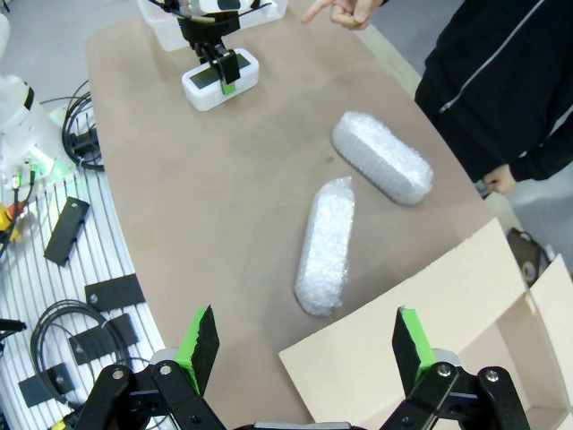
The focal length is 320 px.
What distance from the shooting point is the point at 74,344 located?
514 millimetres

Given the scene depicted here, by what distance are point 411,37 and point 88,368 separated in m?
2.544

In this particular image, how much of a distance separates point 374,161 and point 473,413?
0.433m

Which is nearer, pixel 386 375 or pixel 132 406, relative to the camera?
pixel 132 406

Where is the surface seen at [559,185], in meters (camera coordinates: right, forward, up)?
(1.986, 1.755, 0.263)

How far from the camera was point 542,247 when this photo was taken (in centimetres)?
155.0

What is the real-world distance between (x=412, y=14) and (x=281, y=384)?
2.725 m

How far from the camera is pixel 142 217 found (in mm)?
477

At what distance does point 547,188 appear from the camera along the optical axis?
68.14 inches

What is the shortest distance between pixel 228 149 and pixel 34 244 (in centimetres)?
51.0

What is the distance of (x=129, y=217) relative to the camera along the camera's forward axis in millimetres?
475

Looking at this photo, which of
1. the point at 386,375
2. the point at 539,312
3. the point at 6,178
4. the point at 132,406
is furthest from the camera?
the point at 6,178

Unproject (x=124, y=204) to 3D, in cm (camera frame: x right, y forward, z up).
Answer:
(-26.2, 48.2, 2.8)

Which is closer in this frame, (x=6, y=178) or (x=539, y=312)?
(x=539, y=312)

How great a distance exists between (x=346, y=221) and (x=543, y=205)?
6.798 ft

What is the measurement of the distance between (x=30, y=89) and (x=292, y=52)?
1.891ft

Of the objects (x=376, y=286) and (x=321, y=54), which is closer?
(x=376, y=286)

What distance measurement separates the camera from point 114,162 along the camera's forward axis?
0.506 meters

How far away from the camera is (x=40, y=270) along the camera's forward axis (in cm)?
56.3

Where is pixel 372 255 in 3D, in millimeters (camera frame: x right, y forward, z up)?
(132, 485, -52)

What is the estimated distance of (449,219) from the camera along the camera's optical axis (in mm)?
519

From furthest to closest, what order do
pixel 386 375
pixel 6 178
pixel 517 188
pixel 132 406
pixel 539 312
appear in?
pixel 517 188 > pixel 6 178 > pixel 539 312 > pixel 386 375 > pixel 132 406

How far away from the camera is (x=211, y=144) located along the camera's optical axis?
20.79 inches
